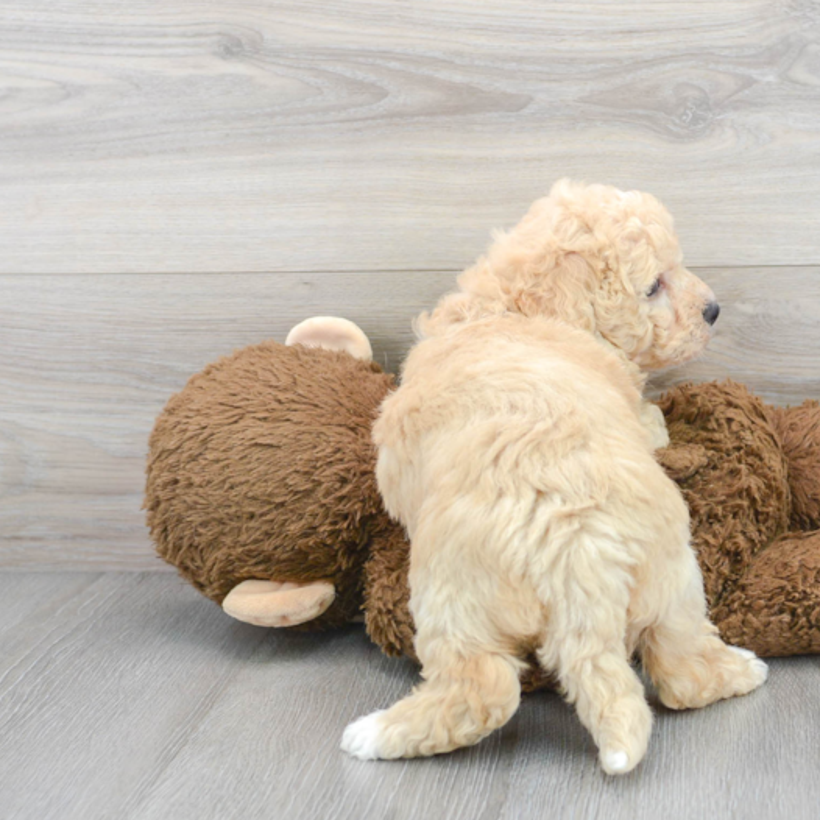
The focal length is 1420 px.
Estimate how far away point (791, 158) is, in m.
0.806
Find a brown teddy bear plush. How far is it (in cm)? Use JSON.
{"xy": [738, 466], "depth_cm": 73.0}
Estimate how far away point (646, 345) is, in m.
0.710
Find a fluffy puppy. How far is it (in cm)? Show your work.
Location: (552, 485)
Edges: (501, 724), (571, 186)
Size in pixels = sqrt((571 - 501)^2 + (724 - 186)^2) = 543 px
Real size: about 23.9 cm
Depth = focal length * real size / size in pixels = 1420 * 23.9 / 543 = 62.5 cm
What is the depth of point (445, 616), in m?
0.614
